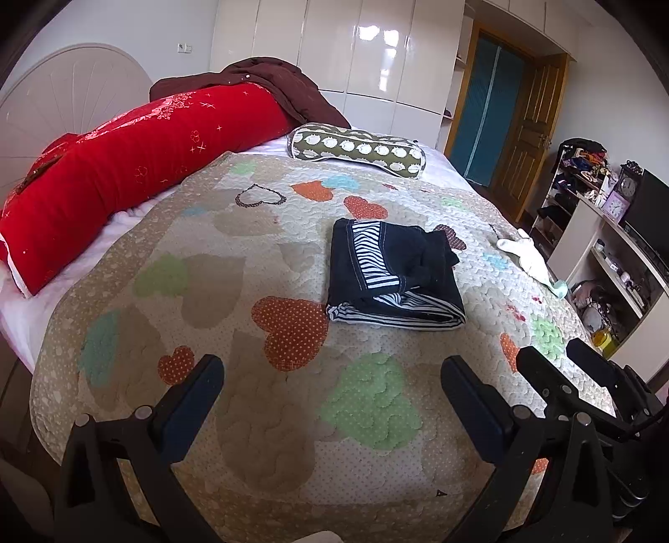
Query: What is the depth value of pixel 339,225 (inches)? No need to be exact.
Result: 14 inches.
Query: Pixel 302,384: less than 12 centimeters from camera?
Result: No.
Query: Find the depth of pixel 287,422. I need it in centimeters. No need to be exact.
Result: 19 centimeters.
